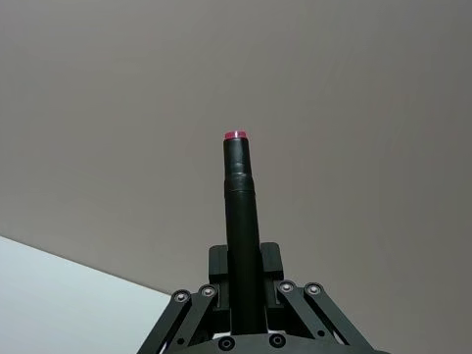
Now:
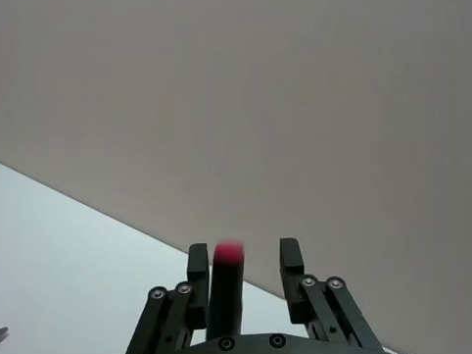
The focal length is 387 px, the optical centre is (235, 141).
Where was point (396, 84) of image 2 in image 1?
[292, 126]
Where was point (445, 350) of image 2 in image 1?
hidden
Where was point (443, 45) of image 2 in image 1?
[322, 95]
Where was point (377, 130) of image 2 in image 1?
[282, 164]
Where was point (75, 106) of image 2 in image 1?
[21, 156]
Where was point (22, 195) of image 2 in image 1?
out of view
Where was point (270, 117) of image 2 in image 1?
[197, 157]
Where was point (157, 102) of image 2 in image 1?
[98, 149]
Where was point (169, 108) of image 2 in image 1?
[110, 154]
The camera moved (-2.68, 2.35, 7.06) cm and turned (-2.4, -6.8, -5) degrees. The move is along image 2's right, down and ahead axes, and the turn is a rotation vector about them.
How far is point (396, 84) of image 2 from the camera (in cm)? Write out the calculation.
Match in image 1: (292, 126)
Lens distortion: small
Without the rotation = (292, 126) rotated by (2.4, 6.8, 5) degrees = (342, 116)
Shift in x = 342 - 396 = -54 px
Pixels from centre = 342 - 235 = 107 px
Depth = (focal length * move right - pixels from centre * move ahead) / shift = (387 * (-2.68) - 107 * 7.06) / (-54) = (-1037.16 - 755.42) / (-54) = -1792.58 / (-54) = 33.2 cm
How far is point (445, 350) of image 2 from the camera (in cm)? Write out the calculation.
Match in image 1: hidden, so can't triangulate
Depth ≈ 34.3 cm
